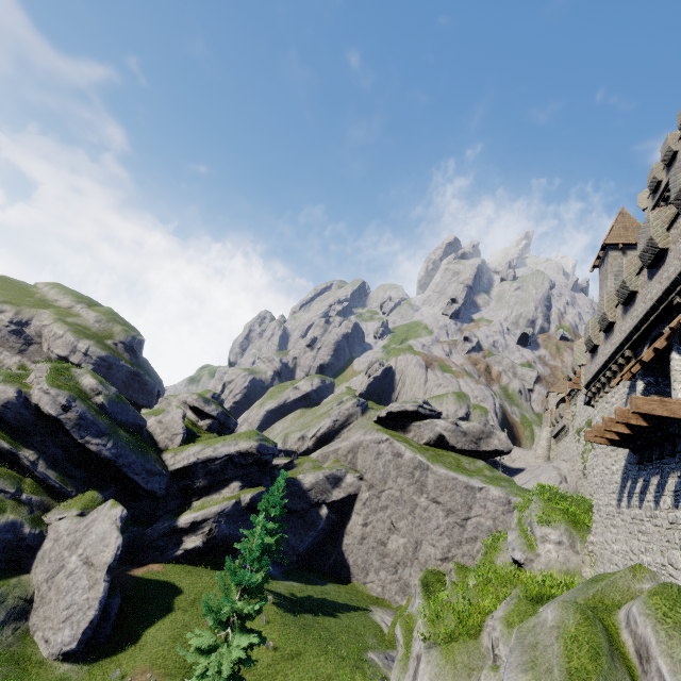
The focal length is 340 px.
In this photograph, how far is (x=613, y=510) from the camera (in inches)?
651

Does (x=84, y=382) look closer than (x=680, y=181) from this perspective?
No

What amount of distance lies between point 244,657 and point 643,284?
1001 inches

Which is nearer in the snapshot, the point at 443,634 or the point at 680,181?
the point at 680,181

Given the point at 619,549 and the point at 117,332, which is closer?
the point at 619,549

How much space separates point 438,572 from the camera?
1307 inches

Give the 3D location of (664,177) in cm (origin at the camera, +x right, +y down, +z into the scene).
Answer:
(2425, -1222, 2548)

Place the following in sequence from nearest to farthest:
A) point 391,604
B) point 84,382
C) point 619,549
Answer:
1. point 619,549
2. point 84,382
3. point 391,604

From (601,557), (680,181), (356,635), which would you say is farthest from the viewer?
(356,635)

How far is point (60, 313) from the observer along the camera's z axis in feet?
185

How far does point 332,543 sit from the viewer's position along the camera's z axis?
44.0 metres

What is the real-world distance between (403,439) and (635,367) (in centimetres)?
3484

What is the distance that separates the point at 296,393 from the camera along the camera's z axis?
3051 inches

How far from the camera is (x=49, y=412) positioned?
29.7 metres

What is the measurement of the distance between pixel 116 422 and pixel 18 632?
15783mm

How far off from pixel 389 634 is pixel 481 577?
1731cm

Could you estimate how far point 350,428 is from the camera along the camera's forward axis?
60531mm

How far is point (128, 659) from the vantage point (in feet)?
74.2

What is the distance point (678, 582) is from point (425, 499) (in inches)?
1185

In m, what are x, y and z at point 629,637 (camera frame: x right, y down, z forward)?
(5.13, 5.28, 6.05)

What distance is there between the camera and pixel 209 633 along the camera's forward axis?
60.2 ft

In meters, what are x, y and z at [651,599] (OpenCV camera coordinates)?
(5.62, 4.68, 6.14)

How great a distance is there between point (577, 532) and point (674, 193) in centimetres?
1972
